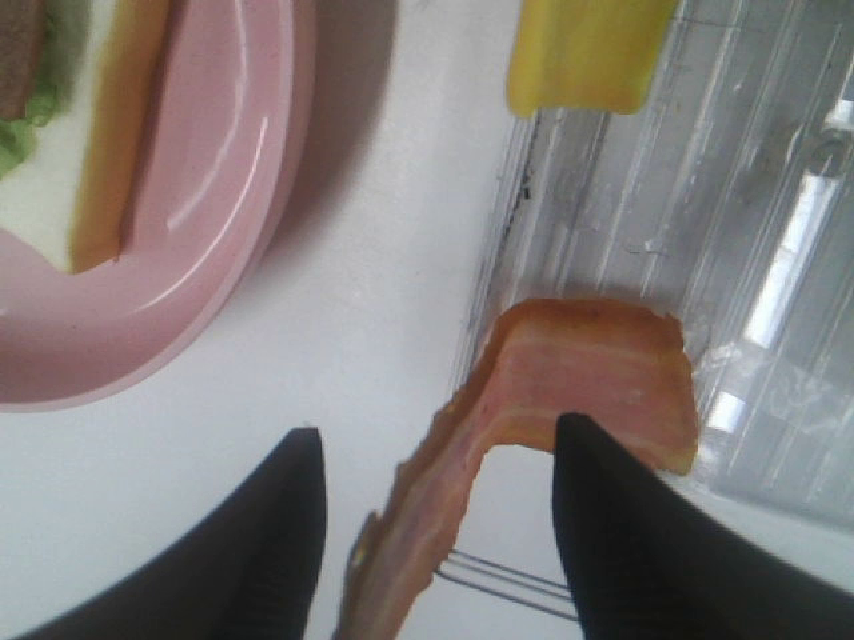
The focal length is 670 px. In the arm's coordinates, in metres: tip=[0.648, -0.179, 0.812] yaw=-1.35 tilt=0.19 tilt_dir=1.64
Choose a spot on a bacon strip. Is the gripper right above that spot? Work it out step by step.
Bacon strip: pixel (587, 368)
Going straight down, the gripper lands at: (429, 469)
Gap right in the image ≈ 0.032 m
Gap up in the image ≈ -0.004 m
Image right, in the arm's axes = (cos(yaw), sin(yaw)) = (cos(-1.35), sin(-1.35)) = (0.219, -0.976)
Image up, in the arm's axes = (-sin(yaw), cos(yaw)) = (0.976, 0.219)
Move = gap right · image right + gap up · image up = 0.032 · (0.219, -0.976) + (-0.004) · (0.976, 0.219) = (0.003, -0.032) m
Target = tip + move = (0.648, -0.179) + (0.003, -0.032) = (0.651, -0.211) m
Distance to move = √(0.003² + (-0.032)²) = 0.032 m
Lined up (within 0.02 m)? 0.032 ≥ 0.02, so no
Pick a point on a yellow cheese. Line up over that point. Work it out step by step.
Yellow cheese: pixel (587, 55)
Going straight down, the gripper lands at: (429, 469)
Gap right in the image ≈ 0.023 m
Gap up in the image ≈ 0.071 m
Image right, in the arm's axes = (cos(yaw), sin(yaw)) = (cos(-1.35), sin(-1.35)) = (0.219, -0.976)
Image up, in the arm's axes = (-sin(yaw), cos(yaw)) = (0.976, 0.219)
Move = gap right · image right + gap up · image up = 0.023 · (0.219, -0.976) + 0.071 · (0.976, 0.219) = (0.074, -0.007) m
Target = tip + move = (0.648, -0.179) + (0.074, -0.007) = (0.722, -0.186) m
Distance to move = √(0.074² + (-0.007)²) = 0.074 m
Lined up before the move (within 0.02 m)? 0.074 ≥ 0.02, so no
